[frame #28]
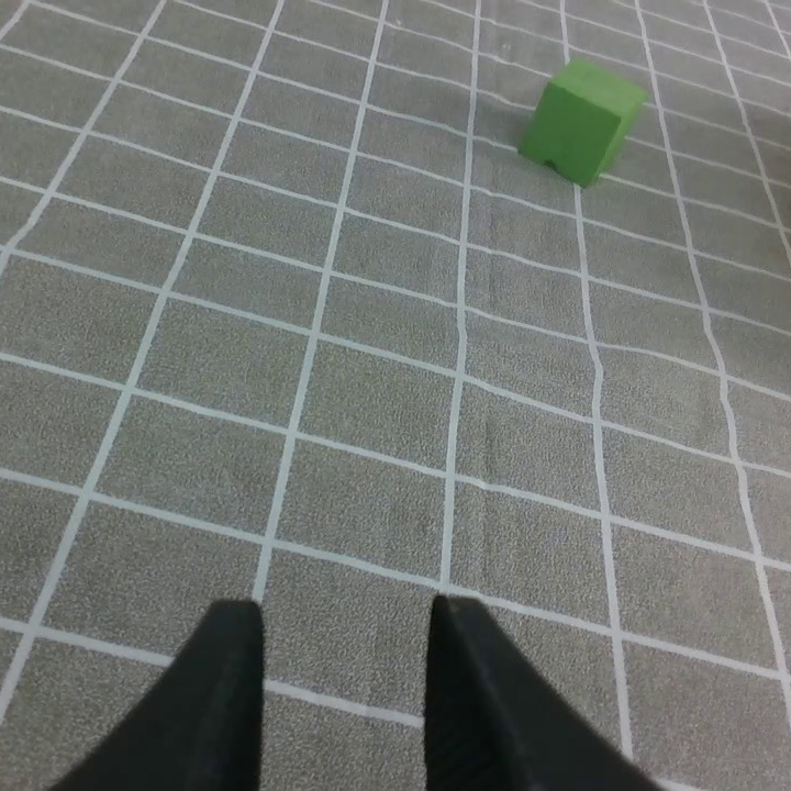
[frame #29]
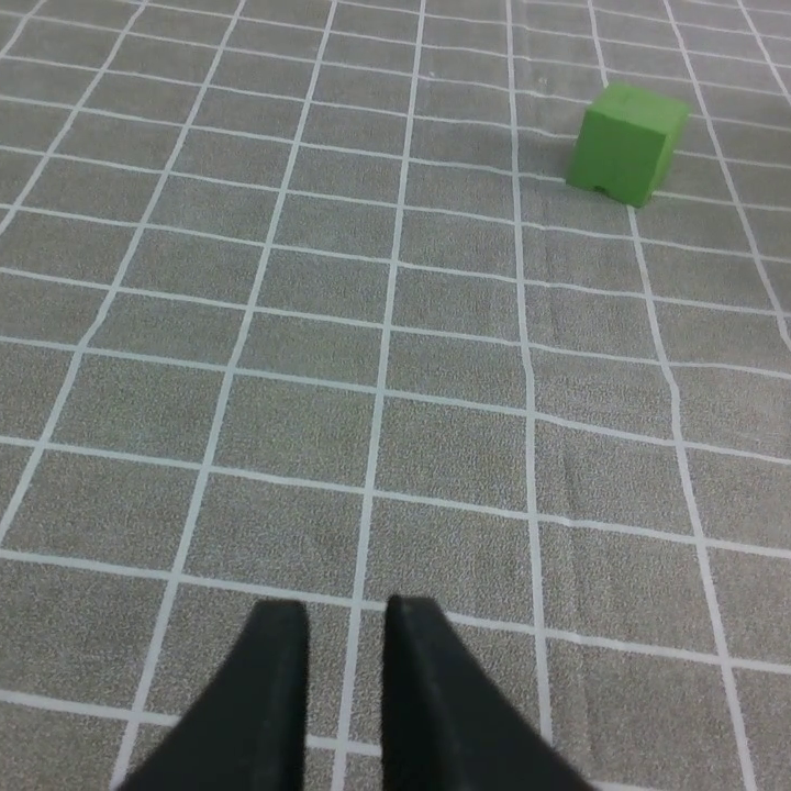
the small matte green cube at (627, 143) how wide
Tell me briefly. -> Looks like 3.9 cm.
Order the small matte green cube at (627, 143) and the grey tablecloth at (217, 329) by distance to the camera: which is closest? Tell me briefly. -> The grey tablecloth is nearer.
